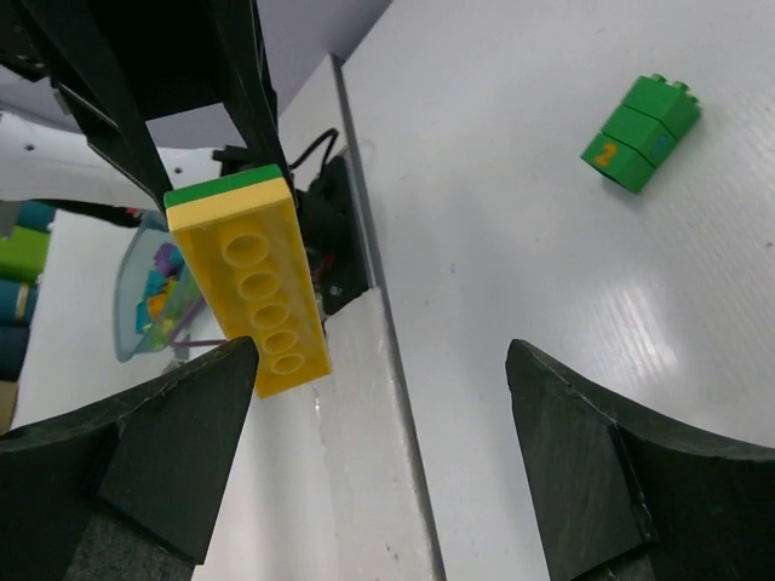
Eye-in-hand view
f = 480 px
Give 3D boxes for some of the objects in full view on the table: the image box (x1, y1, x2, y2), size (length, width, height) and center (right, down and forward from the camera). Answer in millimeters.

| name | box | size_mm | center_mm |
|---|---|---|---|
| green toy block | [621, 74, 701, 140] | [31, 23, 32] | [167, -109, 278] |
| green toy block | [601, 105, 677, 167] | [30, 20, 31] | [157, -94, 287] |
| green toy block | [581, 133, 655, 194] | [31, 20, 30] | [147, -79, 295] |

